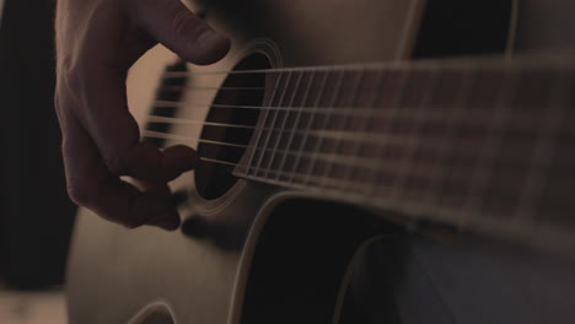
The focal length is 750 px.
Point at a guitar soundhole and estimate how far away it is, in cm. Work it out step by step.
Position in the image: (230, 127)
Edge pixels: (204, 198), (256, 54)
Size in the image = sqrt((256 - 204)^2 + (198 - 54)^2) = 153 px
True size: about 9.3 cm
Depth = focal length * true size / size in the image = 750 * 9.3 / 153 = 45.6 cm
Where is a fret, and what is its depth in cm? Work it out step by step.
Position in the image: (446, 131)
Edge pixels: (429, 208), (460, 74)
Size in the image = sqrt((460 - 429)^2 + (208 - 74)^2) = 138 px
True size: about 5.4 cm
Depth = focal length * true size / size in the image = 750 * 5.4 / 138 = 29.3 cm
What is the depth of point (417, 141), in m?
0.303
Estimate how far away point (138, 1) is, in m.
0.429
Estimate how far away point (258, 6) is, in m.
0.462
